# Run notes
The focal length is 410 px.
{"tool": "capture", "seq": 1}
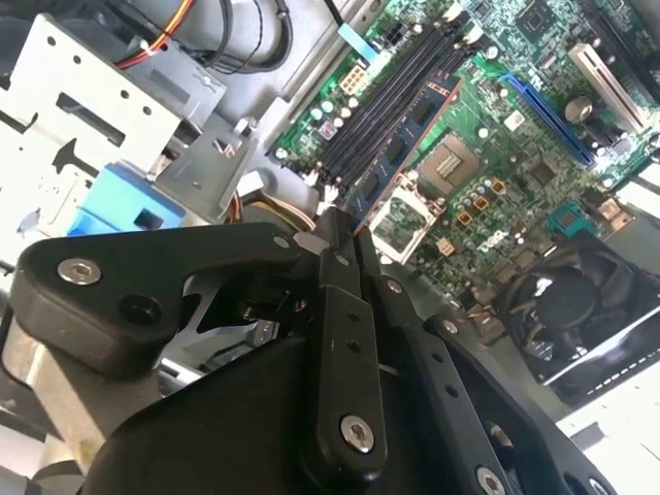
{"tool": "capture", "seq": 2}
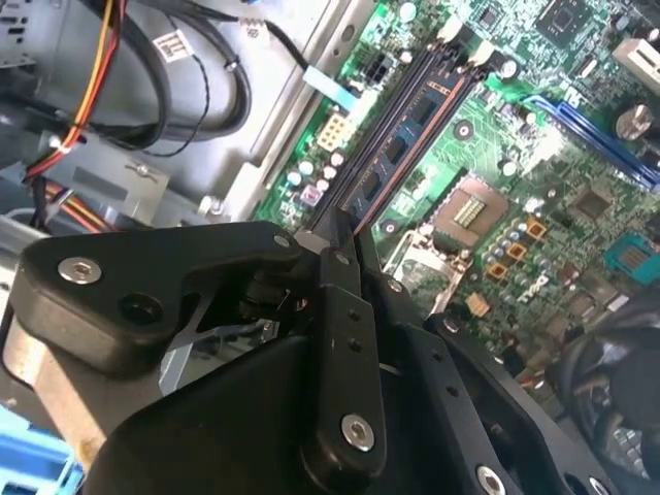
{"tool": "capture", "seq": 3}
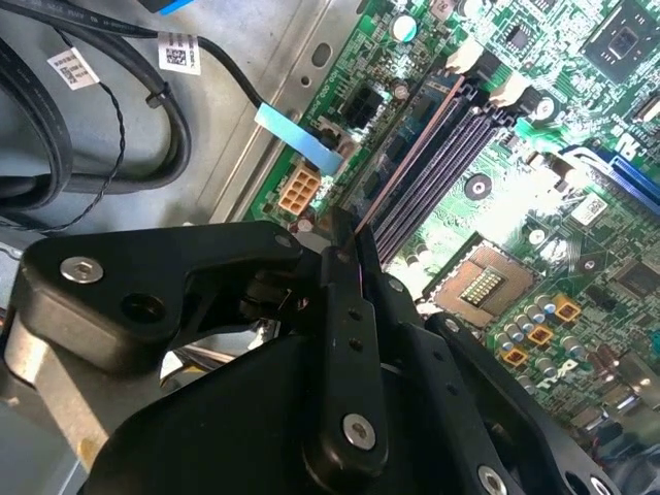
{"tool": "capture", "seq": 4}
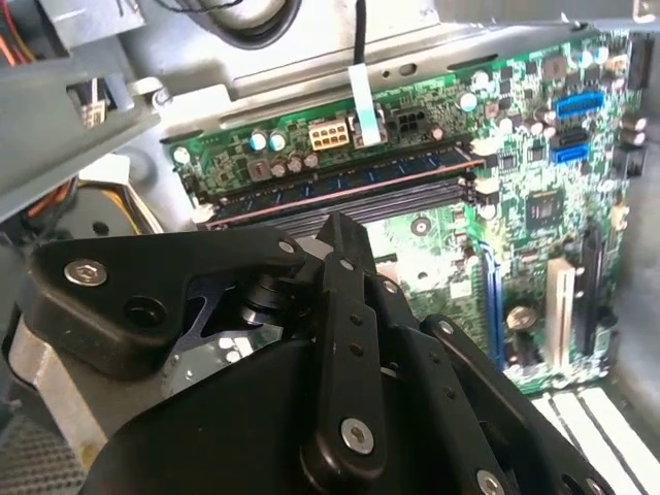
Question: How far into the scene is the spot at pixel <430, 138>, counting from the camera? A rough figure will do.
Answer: Close to 21cm.

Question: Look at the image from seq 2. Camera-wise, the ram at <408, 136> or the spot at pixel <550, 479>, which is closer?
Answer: That would be the spot at pixel <550, 479>.

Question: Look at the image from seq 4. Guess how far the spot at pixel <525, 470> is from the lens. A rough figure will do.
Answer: 8cm, roughly.

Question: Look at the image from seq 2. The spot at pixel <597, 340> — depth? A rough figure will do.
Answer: 25cm from the camera.

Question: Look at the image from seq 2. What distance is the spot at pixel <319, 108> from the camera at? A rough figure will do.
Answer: I'd estimate 23cm.

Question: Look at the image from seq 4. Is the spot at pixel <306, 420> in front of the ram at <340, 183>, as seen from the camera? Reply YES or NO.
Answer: YES

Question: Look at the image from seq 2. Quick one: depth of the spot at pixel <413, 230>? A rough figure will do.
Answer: Approximately 27cm.

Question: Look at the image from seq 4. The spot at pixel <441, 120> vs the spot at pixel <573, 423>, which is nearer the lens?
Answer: It looks like the spot at pixel <441, 120> is nearer.

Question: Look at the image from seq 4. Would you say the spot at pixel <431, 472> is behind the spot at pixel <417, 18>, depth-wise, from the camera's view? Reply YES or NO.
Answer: NO

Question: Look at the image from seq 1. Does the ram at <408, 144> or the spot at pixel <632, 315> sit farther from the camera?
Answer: The spot at pixel <632, 315> is further away.

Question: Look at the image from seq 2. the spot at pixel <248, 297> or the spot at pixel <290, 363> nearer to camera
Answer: The spot at pixel <290, 363> sits closer.

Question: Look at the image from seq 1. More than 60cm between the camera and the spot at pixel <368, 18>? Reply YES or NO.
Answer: NO

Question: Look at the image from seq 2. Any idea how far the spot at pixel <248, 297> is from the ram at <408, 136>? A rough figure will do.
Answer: roughly 16cm

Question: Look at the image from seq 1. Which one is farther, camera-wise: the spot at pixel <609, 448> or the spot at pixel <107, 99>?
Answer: The spot at pixel <609, 448> lies farther out.

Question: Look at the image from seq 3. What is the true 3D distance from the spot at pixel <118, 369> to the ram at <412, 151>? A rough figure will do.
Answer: It comes to 13cm.

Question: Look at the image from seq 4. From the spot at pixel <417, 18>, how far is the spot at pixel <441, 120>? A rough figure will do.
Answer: It comes to 5cm.

